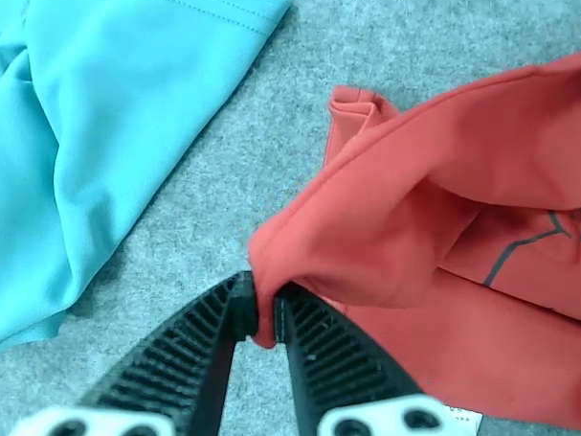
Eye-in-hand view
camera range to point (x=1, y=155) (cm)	18.9
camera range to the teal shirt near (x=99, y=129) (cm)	19.3
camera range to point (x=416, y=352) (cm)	18.4
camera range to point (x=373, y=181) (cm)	12.2
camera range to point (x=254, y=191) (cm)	20.6
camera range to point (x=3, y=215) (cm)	19.1
